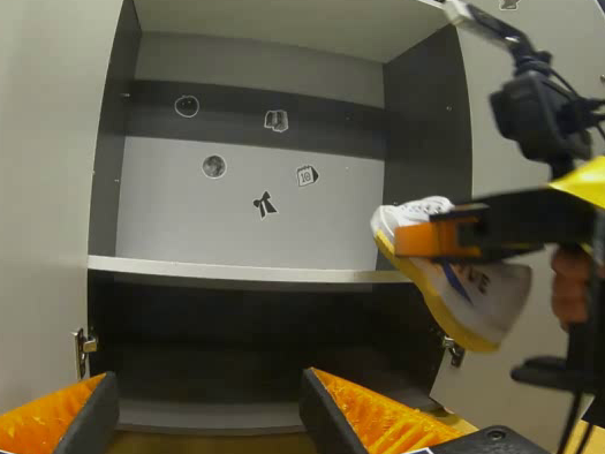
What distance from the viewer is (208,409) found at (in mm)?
373

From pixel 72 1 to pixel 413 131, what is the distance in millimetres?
532

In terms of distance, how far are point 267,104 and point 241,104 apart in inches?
1.79

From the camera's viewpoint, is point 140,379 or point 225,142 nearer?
point 140,379

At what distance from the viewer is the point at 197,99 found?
549mm

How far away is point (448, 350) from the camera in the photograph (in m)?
0.44

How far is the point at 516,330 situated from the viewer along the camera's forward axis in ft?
1.12

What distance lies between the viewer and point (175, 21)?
50.3 cm

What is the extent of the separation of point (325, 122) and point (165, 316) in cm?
46.5

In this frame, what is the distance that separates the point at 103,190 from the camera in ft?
1.28

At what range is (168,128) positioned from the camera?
1.765 ft

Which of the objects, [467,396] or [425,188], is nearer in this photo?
[467,396]

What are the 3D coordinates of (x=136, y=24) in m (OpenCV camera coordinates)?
(-0.254, -0.383, 0.477)

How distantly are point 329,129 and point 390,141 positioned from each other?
0.12m

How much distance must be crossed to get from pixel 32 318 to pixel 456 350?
45.8 cm

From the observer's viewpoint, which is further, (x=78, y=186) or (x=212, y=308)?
(x=212, y=308)

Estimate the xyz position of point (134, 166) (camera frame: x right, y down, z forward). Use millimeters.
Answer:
(-260, -108, 524)

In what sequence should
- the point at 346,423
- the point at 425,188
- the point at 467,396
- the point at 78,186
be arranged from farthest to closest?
1. the point at 425,188
2. the point at 467,396
3. the point at 78,186
4. the point at 346,423

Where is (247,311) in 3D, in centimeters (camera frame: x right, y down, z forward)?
(-8.9, 16.4, 60.4)

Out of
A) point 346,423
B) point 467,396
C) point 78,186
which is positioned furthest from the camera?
point 467,396

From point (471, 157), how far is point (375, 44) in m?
0.32

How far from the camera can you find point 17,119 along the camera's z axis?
158mm

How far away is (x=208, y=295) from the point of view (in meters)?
0.58
